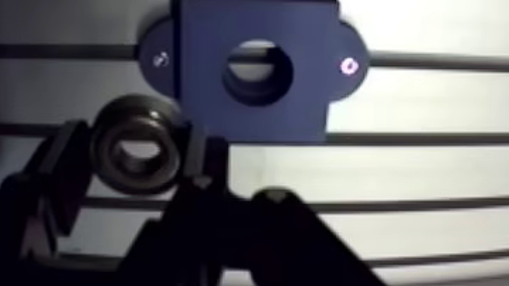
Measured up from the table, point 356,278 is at 0.193 meters.
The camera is 0.266 meters above the table.
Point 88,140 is 0.116 meters above the table.
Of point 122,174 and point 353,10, point 353,10 is lower.
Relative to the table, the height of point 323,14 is 0.023 meters.
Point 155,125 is 0.115 meters above the table.
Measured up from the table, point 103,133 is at 0.116 meters.
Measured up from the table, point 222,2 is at 0.023 meters.
